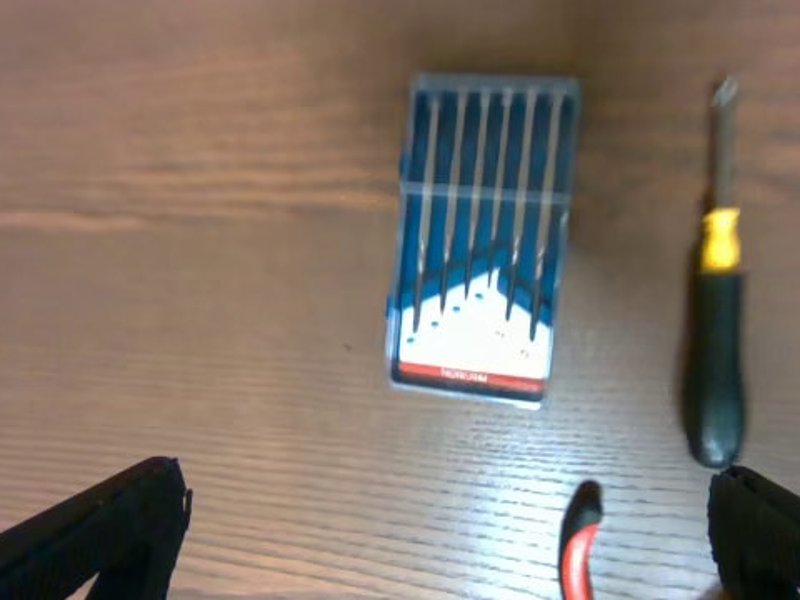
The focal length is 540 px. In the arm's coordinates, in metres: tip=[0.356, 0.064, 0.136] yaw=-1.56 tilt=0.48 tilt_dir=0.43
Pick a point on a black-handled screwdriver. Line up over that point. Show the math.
Black-handled screwdriver: pixel (715, 369)
Spot straight below the gripper: (515, 372)
Offset right in the image ≈ 0.079 m
Offset up in the image ≈ 0.005 m
Image right, in the arm's axes = (cos(yaw), sin(yaw)) = (cos(-1.56), sin(-1.56)) = (0.011, -1.000)
Image up, in the arm's axes = (-sin(yaw), cos(yaw)) = (1.000, 0.011)
Move = offset right · image right + offset up · image up = 0.079 · (0.011, -1.000) + 0.005 · (1.000, 0.011) = (0.006, -0.079) m
Target = tip + move = (0.356, 0.064) + (0.006, -0.079) = (0.362, -0.015) m
Distance to move = √(0.006² + (-0.079)²) = 0.079 m
Lined up already (within 0.02 m)? 0.079 ≥ 0.02, so no
